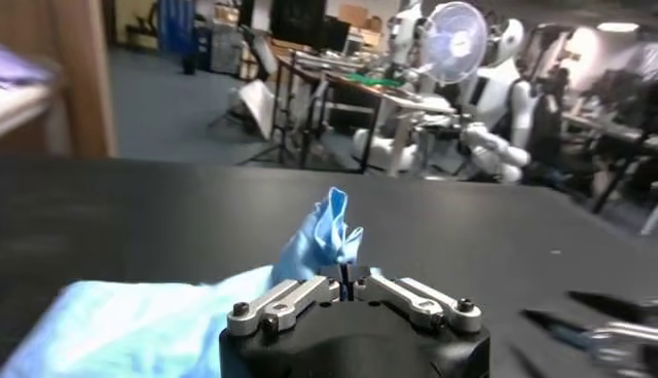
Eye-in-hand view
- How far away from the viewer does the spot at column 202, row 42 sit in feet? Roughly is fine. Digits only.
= 19
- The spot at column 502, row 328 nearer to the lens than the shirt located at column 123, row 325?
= no
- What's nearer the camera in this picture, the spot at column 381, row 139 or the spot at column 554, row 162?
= spot at column 554, row 162
